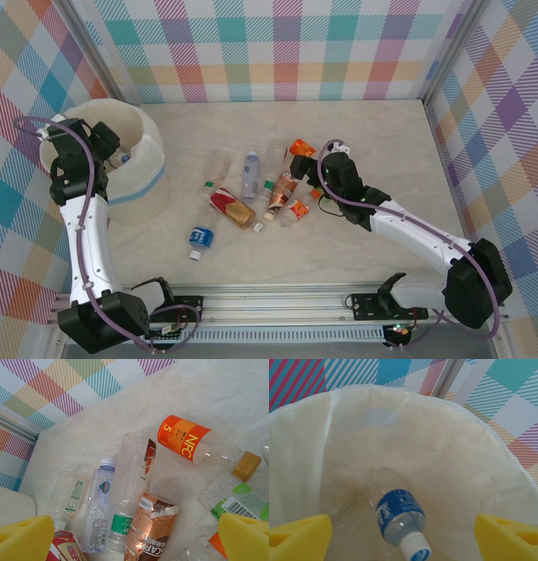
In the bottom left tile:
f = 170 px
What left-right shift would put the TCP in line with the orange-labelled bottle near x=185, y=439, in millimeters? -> Right by 78 mm.
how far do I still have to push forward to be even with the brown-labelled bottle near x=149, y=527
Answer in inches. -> Roughly 3.6 in.
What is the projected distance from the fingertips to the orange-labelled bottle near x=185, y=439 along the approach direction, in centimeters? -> Roughly 17.3 cm.
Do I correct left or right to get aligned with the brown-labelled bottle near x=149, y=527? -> Right.
